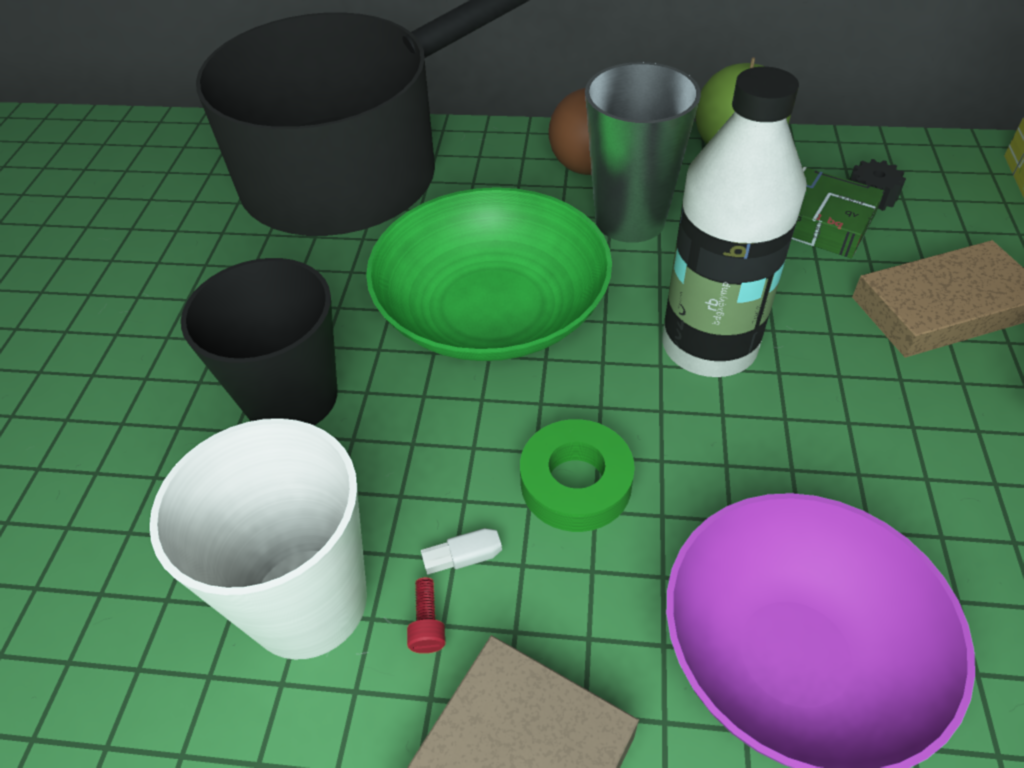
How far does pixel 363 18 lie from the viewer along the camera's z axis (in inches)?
25.68

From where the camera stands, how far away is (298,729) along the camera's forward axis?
385mm

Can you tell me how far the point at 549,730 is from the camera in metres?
0.35

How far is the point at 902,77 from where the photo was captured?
92.3cm

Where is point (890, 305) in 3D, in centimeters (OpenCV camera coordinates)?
(24.6, -5.1, 52.2)

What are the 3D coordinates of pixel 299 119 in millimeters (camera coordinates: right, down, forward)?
(-188, -235, 713)

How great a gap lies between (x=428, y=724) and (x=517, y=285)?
0.30 meters

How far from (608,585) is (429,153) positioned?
0.38m

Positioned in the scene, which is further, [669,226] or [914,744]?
[669,226]

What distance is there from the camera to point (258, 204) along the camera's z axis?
0.62 meters

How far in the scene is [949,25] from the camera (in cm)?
87.3

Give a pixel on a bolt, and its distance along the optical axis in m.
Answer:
(426, 624), 0.397 m

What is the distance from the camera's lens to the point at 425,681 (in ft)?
1.30

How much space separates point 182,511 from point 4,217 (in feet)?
1.42

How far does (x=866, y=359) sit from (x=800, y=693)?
0.23 m

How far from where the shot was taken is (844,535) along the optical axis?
40.9cm

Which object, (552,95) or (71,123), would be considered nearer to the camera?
(71,123)

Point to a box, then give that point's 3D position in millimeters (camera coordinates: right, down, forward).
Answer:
(835, 212), at (234, -124, 582)

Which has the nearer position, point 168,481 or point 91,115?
point 168,481
